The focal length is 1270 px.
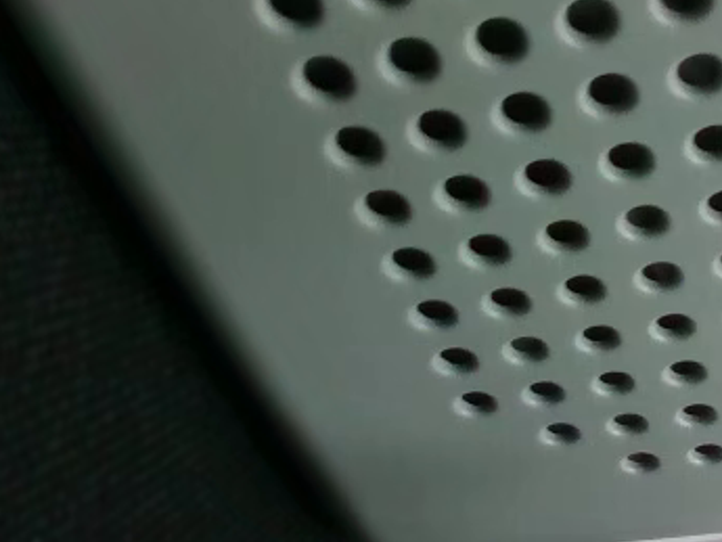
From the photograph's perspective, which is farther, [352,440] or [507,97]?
[352,440]

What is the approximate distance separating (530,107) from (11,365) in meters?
0.07

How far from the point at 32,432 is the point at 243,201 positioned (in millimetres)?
36

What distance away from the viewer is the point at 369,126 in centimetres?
14.6

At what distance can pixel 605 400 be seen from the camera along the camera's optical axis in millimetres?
177

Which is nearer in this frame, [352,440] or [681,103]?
[681,103]

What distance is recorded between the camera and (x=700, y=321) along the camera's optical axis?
164mm

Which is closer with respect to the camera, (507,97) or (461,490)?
(507,97)

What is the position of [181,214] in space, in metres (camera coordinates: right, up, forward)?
(-0.022, 0.007, 0.161)

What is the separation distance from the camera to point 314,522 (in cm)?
21.8

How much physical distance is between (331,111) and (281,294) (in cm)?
3.2

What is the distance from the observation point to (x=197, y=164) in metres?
0.15

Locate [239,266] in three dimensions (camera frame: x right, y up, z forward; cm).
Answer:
(-1.6, 0.1, 16.6)

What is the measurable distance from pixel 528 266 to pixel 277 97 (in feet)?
0.13

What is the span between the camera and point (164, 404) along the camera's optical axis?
17.7cm

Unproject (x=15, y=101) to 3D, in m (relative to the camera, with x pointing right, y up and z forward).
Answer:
(-0.041, 0.020, 0.157)

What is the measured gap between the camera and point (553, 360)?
17.3 centimetres

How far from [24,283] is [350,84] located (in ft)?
0.14

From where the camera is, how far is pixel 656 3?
131 millimetres

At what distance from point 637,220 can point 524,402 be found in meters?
0.04

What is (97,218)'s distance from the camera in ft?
0.55
